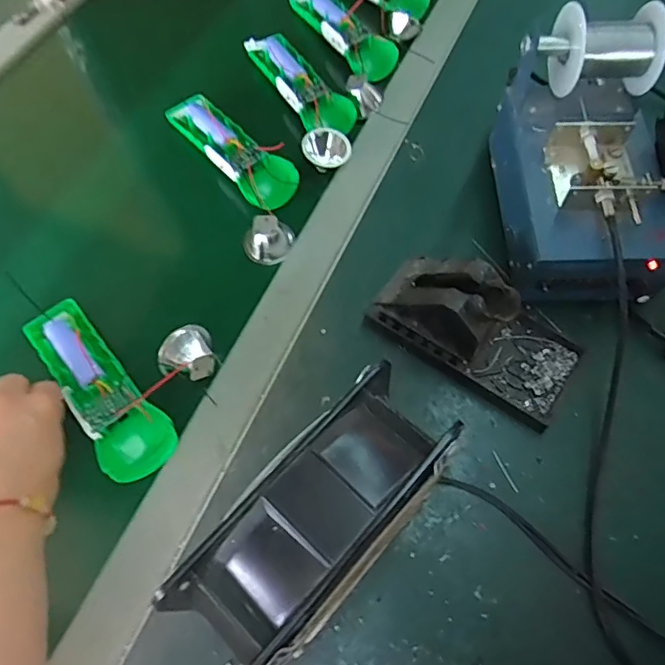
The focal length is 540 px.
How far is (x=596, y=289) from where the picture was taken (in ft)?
1.278

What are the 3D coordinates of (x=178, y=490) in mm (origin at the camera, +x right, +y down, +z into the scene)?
(-106, 110, 385)

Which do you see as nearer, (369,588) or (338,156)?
(369,588)

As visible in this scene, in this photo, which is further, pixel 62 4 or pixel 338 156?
pixel 62 4

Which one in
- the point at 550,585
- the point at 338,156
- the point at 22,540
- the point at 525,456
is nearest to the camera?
the point at 22,540

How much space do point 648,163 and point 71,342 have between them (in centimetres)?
44.3

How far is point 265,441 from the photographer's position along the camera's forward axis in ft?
1.290

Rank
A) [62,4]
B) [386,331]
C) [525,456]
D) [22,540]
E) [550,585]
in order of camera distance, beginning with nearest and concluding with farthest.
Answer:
[22,540] → [550,585] → [525,456] → [386,331] → [62,4]

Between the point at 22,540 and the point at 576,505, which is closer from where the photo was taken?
the point at 22,540

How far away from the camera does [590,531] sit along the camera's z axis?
349 millimetres

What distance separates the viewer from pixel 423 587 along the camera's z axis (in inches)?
13.59

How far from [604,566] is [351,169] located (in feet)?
1.207

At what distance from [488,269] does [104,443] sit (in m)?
0.291

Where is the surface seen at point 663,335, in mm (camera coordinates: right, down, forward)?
(249, 2, 391)

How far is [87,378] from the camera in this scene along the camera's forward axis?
0.399m

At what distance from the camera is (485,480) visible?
0.371 m

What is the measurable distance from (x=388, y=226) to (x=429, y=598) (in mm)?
290

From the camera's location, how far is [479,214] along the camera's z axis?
0.458m

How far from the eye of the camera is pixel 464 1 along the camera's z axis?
20.56 inches

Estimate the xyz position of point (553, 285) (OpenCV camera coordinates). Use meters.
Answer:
(0.165, -0.035, 0.392)

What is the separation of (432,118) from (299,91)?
12.6 centimetres

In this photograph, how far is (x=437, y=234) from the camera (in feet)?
1.516

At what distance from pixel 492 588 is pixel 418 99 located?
41.2 centimetres
